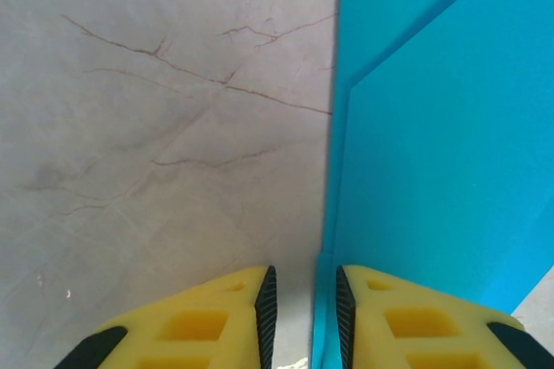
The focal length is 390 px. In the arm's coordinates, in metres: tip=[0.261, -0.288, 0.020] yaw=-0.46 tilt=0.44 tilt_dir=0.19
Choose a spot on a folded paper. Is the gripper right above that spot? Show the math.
Folded paper: pixel (464, 119)
Spot straight below the gripper: (300, 277)
Gap right in the image ~ 0.044 m
Gap up in the image ~ 0.037 m
Image right, in the arm's axes = (cos(yaw), sin(yaw)) = (cos(-0.46), sin(-0.46)) = (0.896, -0.444)
Image up, in the arm's axes = (-sin(yaw), cos(yaw)) = (0.444, 0.896)
Move = gap right * image right + gap up * image up = 0.044 * (0.896, -0.444) + 0.037 * (0.444, 0.896) = (0.056, 0.014) m
New position = tip + move = (0.261, -0.288) + (0.056, 0.014) = (0.317, -0.274) m
Distance to move = sqrt(0.056**2 + 0.014**2) = 0.058 m
Lined up (within 0.02 m)? 0.058 >= 0.02, so no
